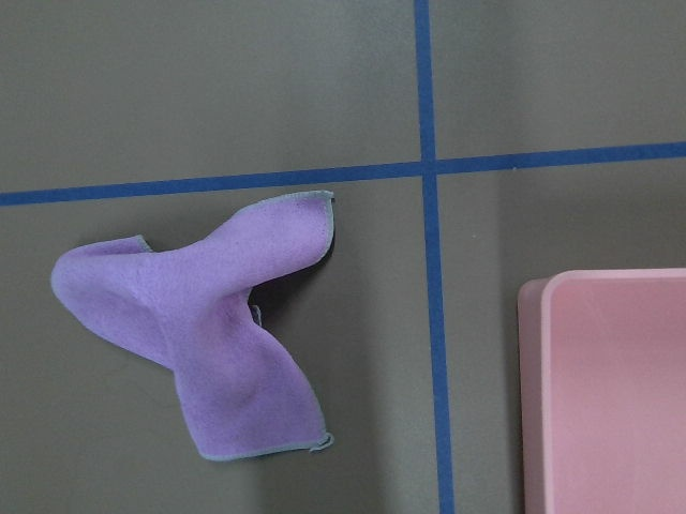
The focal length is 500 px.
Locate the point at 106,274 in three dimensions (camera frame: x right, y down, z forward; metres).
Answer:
(-0.146, 0.012, 0.304)

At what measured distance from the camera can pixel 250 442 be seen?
13.64 inches

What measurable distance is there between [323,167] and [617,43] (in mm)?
213

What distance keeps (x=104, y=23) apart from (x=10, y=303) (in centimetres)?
23.0

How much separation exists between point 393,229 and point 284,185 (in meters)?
0.085

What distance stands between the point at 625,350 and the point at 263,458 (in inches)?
10.22

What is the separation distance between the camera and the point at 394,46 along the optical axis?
1.138 feet

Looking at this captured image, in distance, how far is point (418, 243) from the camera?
345mm

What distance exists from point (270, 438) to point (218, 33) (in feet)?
0.970

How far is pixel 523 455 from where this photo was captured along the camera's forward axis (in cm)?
32.9

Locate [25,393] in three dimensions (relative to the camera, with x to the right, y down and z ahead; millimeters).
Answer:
(-249, 108, 385)

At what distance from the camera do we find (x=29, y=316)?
38.5 cm

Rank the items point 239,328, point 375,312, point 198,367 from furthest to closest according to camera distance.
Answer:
point 375,312 > point 239,328 > point 198,367

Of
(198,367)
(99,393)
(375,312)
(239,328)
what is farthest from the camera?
(99,393)

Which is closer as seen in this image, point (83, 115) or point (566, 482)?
point (566, 482)

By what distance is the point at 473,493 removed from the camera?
33.9 cm

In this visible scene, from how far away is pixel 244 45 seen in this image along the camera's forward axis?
1.187 ft

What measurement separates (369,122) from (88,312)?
0.242m

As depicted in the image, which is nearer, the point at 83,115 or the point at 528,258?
the point at 528,258

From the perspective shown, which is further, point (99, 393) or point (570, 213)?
point (99, 393)

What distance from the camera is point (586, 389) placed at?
32.6 cm

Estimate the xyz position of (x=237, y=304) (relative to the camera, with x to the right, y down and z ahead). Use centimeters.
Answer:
(-7.0, 3.2, 32.4)

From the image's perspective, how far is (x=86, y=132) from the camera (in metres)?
0.378
